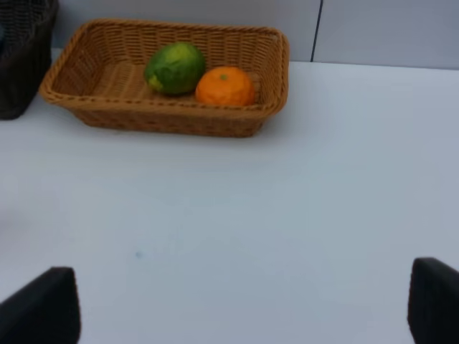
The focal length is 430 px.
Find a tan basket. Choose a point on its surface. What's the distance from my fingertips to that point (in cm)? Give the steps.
Where the fingertips would meet: at (245, 285), depth ≈ 12.0 cm
Tan basket: at (166, 120), depth ≈ 53.3 cm
Ahead = object depth − fingertip depth = 53.3 − 12.0 = 41.3 cm
Right of the fingertips ≈ -8.2 cm
Down from the fingertips ≈ -9.7 cm
Distance = √(ahead² + right² + down²) = √(41.3² + (-8.2)² + (-9.7)²) = 43.2 cm
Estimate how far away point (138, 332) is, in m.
0.382
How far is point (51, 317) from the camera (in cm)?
10.4
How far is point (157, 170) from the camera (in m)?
0.522
